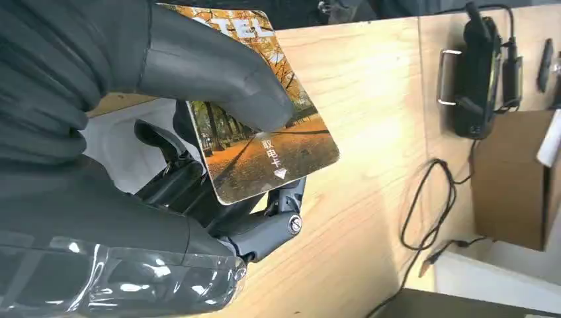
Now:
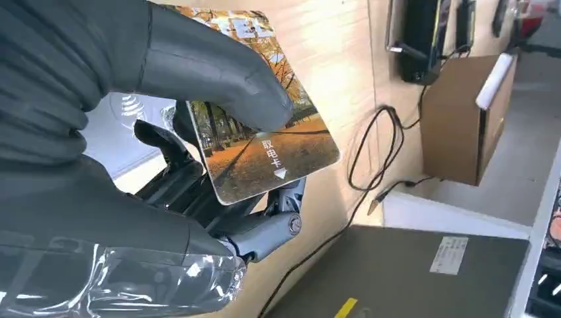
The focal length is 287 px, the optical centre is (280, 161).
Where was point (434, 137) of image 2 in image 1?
[488, 194]
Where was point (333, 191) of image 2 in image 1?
[384, 249]
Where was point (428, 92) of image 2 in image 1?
[478, 147]
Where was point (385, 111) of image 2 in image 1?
[437, 165]
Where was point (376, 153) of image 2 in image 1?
[428, 209]
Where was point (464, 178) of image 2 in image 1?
[526, 241]
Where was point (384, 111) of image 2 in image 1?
[436, 165]
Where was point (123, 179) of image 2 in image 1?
hidden
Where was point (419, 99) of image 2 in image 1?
[469, 154]
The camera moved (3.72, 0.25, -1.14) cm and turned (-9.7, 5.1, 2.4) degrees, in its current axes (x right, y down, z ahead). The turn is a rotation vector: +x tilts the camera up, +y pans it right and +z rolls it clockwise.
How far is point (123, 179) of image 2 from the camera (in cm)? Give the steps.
Match in image 1: hidden, so can't triangulate
Depth ≈ 23.3 cm
